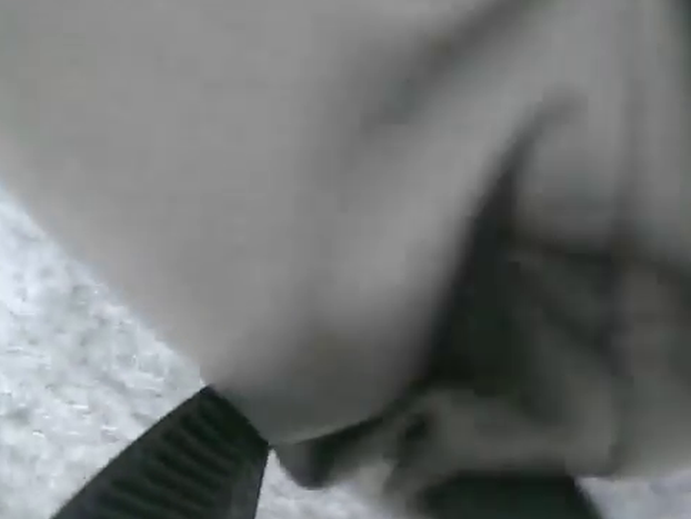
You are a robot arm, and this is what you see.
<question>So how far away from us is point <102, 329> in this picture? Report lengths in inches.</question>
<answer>Depth: 6.1 in.</answer>
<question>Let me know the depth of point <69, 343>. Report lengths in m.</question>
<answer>Around 0.160 m.</answer>
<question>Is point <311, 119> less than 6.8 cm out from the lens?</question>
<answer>No.</answer>
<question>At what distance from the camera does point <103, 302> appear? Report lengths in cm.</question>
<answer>Maybe 15.1 cm.</answer>
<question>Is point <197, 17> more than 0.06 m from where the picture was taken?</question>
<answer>Yes.</answer>
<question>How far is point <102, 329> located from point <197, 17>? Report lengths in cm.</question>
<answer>It comes to 8.2 cm.</answer>
